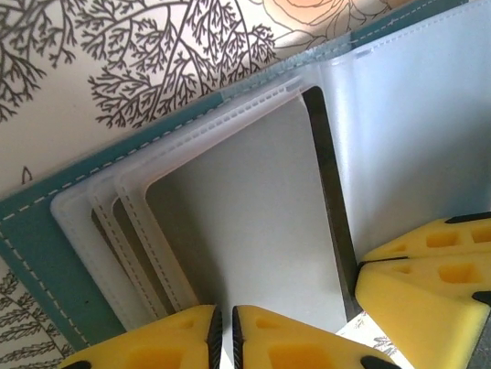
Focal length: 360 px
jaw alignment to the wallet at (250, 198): 0.7cm to the right and 2.8cm up
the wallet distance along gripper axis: 1.6cm
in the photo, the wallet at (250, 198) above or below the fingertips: above
